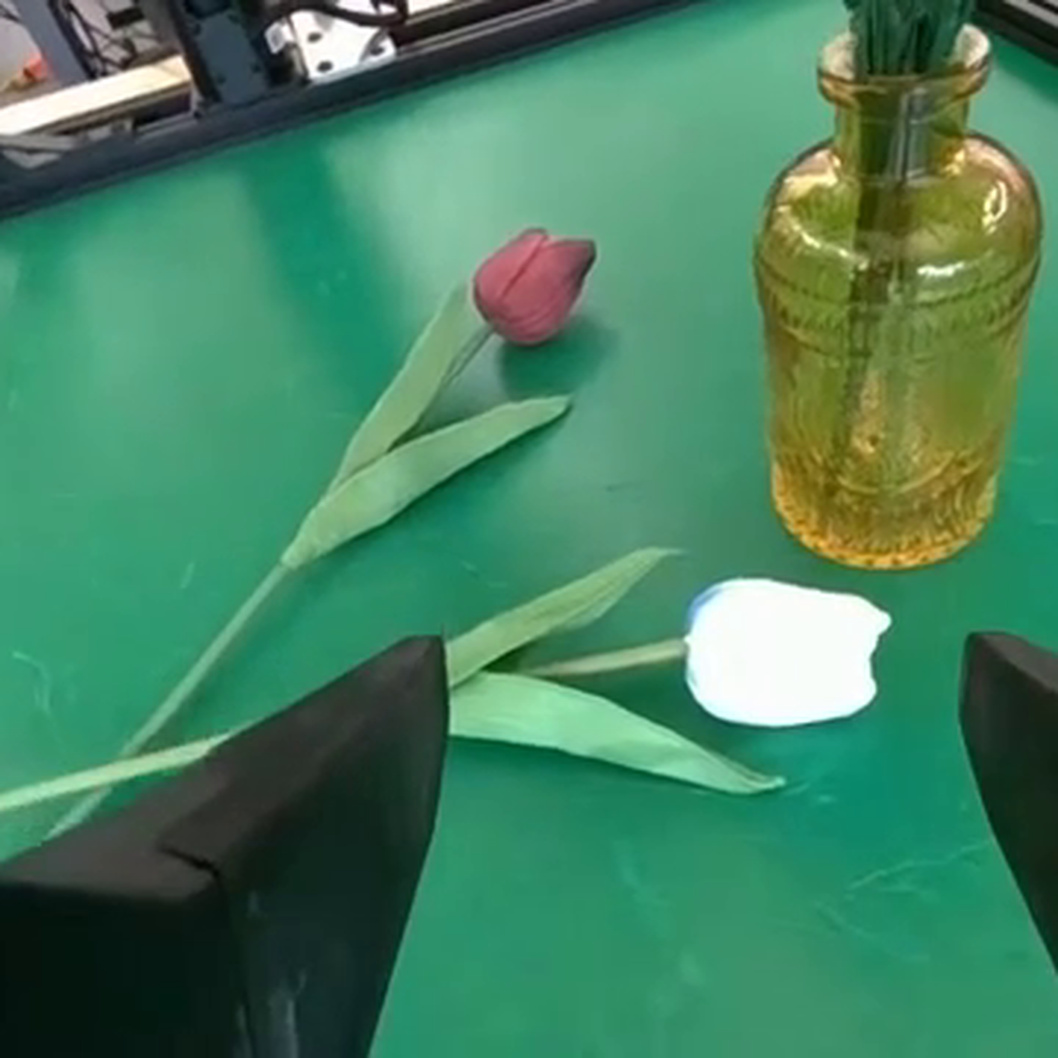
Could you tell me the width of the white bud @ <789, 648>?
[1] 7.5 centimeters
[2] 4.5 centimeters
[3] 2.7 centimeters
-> [2] 4.5 centimeters
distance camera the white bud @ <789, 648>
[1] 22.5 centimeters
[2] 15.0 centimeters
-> [1] 22.5 centimeters
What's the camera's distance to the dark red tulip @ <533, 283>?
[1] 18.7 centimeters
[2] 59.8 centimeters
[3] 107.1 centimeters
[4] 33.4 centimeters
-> [4] 33.4 centimeters
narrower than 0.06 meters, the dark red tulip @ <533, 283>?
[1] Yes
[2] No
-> [1] Yes
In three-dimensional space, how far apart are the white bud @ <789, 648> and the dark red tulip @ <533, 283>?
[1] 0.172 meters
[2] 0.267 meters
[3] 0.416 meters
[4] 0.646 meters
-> [1] 0.172 meters
